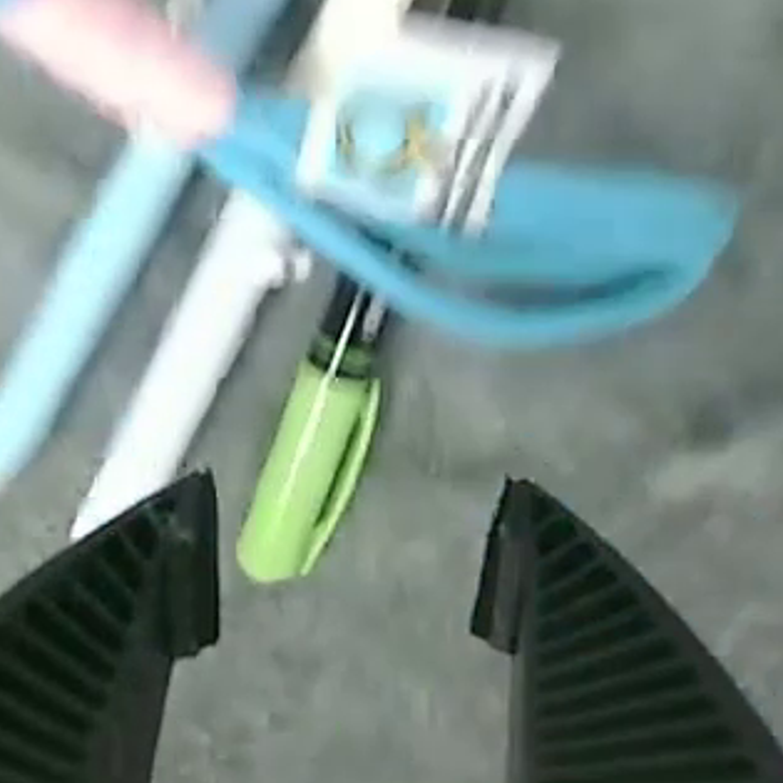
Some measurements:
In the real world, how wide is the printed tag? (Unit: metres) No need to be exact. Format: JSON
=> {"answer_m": 0.03}
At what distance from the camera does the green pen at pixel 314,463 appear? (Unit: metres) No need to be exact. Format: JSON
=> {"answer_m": 0.19}
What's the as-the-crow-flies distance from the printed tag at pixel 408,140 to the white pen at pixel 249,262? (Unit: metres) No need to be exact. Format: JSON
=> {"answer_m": 0.03}
